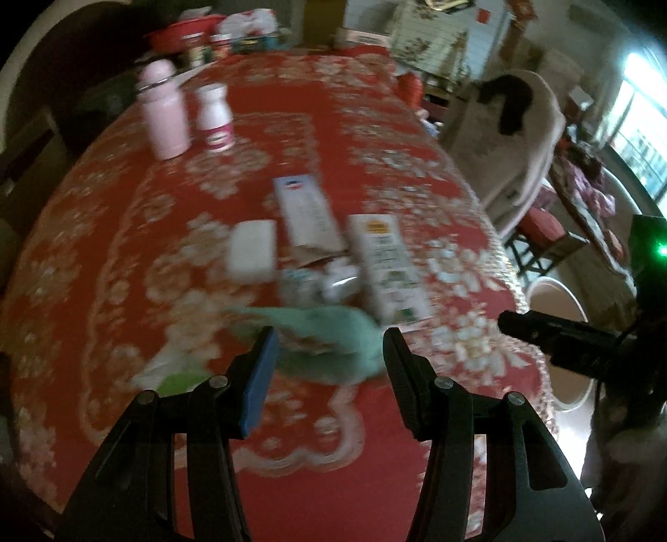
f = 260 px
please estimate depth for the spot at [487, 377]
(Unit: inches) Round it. Somewhere near 8in.
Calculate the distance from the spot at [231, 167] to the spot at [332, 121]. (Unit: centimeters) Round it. Roughly 24cm.
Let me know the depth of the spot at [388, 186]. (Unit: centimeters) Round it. About 35cm from the camera.
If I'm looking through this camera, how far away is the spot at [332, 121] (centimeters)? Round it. Roughly 44cm.
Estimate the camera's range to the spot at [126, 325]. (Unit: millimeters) Somewhere near 192mm.
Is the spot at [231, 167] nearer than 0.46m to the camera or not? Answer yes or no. Yes.
